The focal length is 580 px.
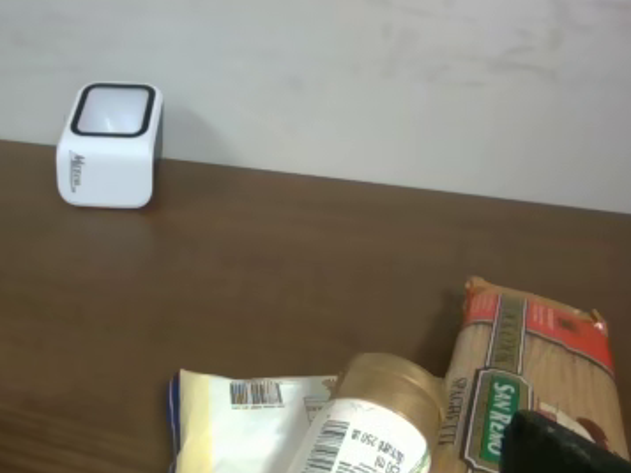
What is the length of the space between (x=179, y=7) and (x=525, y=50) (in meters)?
0.334

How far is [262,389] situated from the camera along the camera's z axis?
0.289m

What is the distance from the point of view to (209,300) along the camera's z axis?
0.418m

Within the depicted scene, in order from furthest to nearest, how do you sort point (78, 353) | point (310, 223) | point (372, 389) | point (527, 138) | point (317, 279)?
point (527, 138), point (310, 223), point (317, 279), point (78, 353), point (372, 389)

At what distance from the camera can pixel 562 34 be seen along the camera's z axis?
55.6 centimetres

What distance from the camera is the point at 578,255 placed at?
54.9cm

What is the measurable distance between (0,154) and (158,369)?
415 millimetres

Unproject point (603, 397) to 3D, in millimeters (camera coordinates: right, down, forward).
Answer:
(146, 83, 325)

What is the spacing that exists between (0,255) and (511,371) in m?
0.381

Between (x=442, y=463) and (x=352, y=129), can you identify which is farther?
(x=352, y=129)

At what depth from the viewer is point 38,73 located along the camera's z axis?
0.612 metres

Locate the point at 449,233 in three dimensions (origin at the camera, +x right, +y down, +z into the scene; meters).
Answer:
(0.120, -0.003, 0.556)

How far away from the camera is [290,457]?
25.4 centimetres

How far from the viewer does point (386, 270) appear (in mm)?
486

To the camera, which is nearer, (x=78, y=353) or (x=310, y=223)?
(x=78, y=353)

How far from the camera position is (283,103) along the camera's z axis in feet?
1.992

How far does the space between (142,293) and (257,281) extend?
3.54 inches

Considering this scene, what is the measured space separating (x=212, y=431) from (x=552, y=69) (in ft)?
1.556

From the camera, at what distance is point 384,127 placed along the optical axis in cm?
61.2

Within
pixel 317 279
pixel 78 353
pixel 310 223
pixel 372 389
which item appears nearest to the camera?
pixel 372 389

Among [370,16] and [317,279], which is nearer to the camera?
[317,279]

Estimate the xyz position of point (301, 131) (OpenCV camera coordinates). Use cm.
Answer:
(-1.7, -11.3, 62.2)

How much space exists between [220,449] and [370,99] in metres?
0.427
